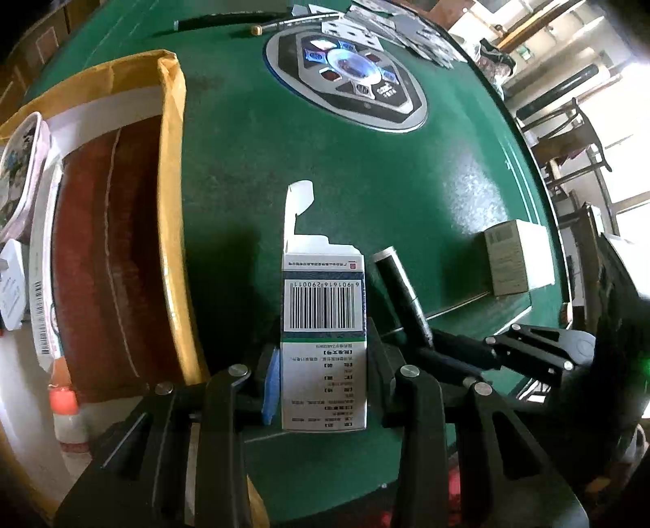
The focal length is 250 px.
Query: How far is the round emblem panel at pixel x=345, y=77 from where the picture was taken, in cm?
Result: 19.8 centimetres
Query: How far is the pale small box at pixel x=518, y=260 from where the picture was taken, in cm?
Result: 18.1 centimetres
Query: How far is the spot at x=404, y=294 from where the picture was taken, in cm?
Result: 14.3 centimetres
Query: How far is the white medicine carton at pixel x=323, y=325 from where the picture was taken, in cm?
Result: 9.3 centimetres
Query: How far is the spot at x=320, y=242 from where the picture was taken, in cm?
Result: 10.7 centimetres
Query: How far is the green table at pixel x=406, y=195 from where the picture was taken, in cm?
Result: 19.1 centimetres
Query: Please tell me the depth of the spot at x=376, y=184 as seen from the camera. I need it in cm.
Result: 18.2 centimetres
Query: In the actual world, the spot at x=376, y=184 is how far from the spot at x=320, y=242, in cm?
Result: 10.1 centimetres
